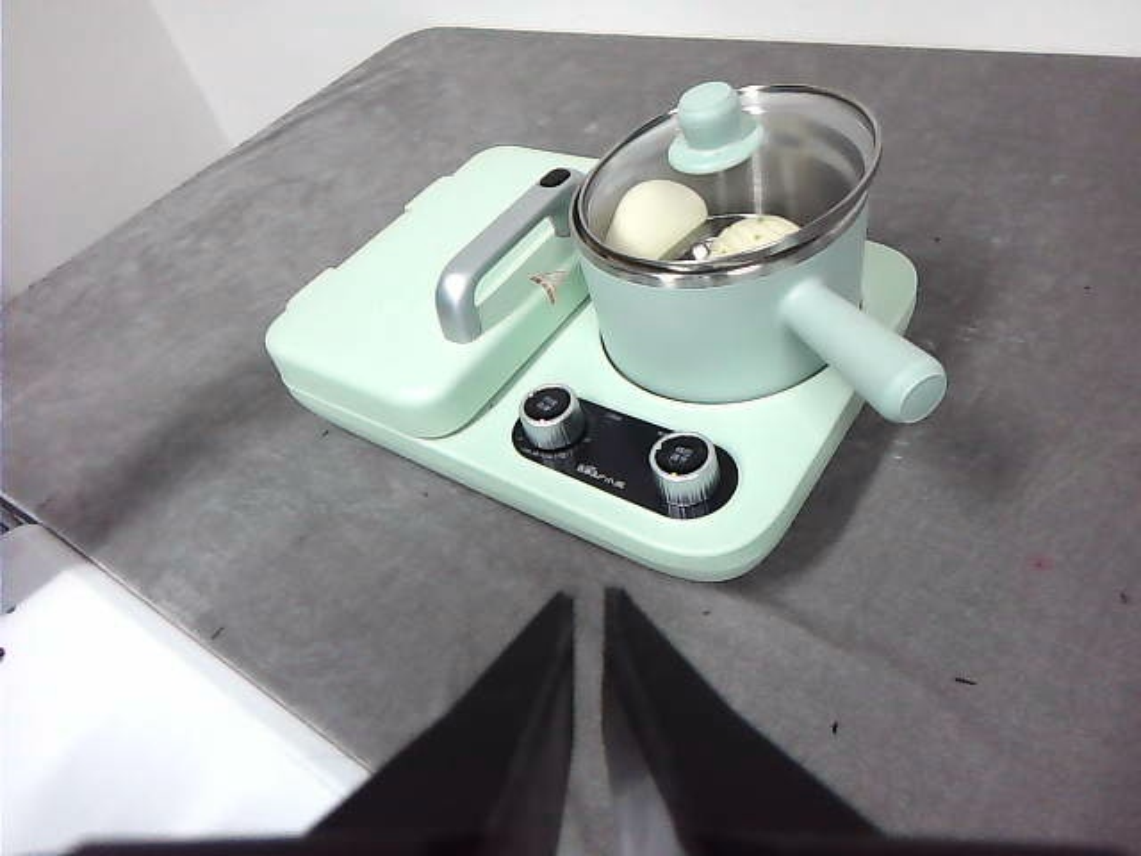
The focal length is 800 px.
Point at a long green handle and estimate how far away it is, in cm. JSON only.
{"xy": [897, 375], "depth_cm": 33.7}
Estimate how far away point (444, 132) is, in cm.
86.8
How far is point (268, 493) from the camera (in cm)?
54.4
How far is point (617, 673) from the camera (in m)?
0.101
